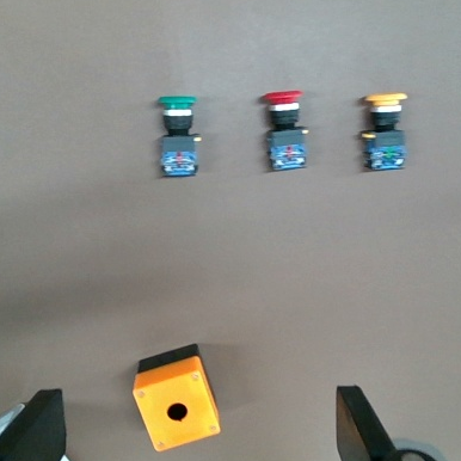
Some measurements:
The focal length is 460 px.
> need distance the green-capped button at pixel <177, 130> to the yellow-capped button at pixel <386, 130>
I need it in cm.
21.5 centimeters
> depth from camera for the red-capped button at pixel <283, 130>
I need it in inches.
18.2 inches
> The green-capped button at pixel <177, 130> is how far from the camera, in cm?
45.8 centimeters
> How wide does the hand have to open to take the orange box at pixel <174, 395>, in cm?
7.6 centimeters
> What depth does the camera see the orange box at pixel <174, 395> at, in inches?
18.6 inches
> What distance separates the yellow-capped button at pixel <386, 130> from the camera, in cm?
47.7 centimeters
